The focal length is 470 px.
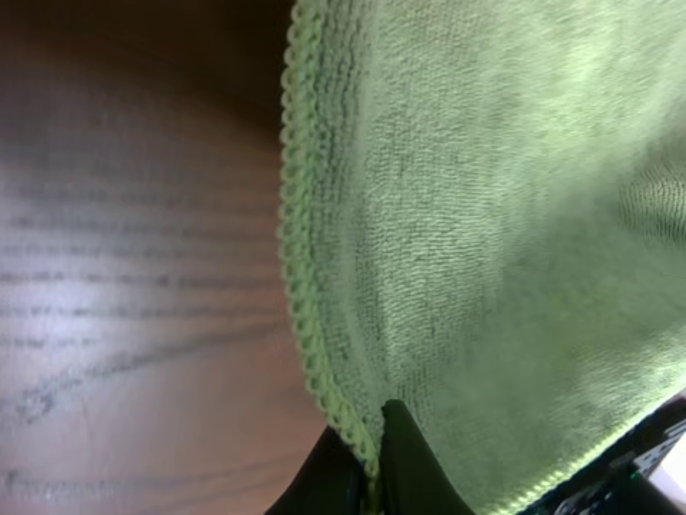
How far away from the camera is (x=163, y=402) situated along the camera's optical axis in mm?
152

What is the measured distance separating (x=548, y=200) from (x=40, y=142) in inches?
6.09

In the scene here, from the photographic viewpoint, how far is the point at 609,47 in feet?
0.479

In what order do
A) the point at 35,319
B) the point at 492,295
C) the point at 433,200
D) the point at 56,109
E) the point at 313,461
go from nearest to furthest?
the point at 313,461 → the point at 56,109 → the point at 35,319 → the point at 433,200 → the point at 492,295

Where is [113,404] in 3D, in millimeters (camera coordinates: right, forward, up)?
(-69, 142, -44)

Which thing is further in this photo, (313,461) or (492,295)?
(492,295)

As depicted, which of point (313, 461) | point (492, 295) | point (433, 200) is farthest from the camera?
point (492, 295)

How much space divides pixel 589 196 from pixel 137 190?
0.159 metres

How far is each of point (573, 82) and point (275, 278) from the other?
116mm

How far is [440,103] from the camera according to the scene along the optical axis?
0.130 m

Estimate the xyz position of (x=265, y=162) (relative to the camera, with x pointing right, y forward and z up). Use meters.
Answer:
(-0.020, 0.124, 0.025)

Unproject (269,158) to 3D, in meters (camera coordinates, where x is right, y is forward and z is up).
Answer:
(-0.019, 0.124, 0.026)

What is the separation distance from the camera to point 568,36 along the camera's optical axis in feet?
0.448

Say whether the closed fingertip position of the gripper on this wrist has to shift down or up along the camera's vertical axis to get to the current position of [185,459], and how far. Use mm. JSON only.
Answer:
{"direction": "down", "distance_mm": 40}

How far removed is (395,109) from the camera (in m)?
0.123

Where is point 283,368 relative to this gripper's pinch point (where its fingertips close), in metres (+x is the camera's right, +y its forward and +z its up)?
(-0.026, 0.076, -0.007)

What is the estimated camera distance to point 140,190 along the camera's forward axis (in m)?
0.112

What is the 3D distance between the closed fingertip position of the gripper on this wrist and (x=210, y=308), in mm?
66

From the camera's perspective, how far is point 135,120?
0.104 m

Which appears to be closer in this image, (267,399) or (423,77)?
(423,77)

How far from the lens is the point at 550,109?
0.488 ft

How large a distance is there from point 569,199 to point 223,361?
139mm

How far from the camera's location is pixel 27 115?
9.4cm

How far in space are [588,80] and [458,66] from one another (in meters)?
0.055

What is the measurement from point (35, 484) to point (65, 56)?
126 mm

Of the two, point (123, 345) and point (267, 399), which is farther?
point (267, 399)

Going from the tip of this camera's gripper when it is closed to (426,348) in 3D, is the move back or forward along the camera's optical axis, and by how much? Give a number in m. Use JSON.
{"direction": "forward", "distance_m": 0.049}
